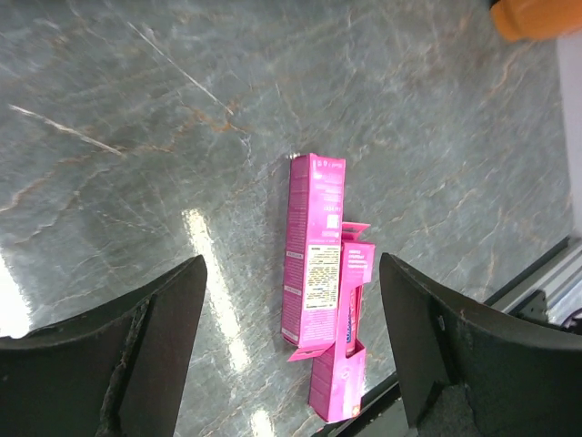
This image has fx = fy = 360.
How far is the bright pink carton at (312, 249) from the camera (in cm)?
31.2
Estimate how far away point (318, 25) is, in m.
0.329
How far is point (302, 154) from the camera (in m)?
0.324
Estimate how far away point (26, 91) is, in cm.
21.5
